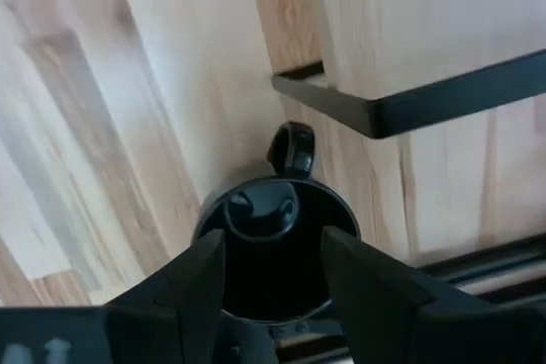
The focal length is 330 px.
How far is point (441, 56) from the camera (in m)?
0.256
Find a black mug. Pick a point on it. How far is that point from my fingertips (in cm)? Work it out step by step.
Where the fingertips would meet: pixel (272, 242), depth ≈ 11.0 cm
Black mug: pixel (273, 207), depth ≈ 28.0 cm
Forward = object depth - fingertip depth = 28.0 - 11.0 = 17.0 cm
Right of the fingertips ≈ 1.7 cm
Down from the fingertips ≈ 0.0 cm
Total distance = √(forward² + right² + down²) = √(17.0² + 1.7² + 0.0²) = 17.1 cm
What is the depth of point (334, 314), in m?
0.314
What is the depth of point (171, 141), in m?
0.265
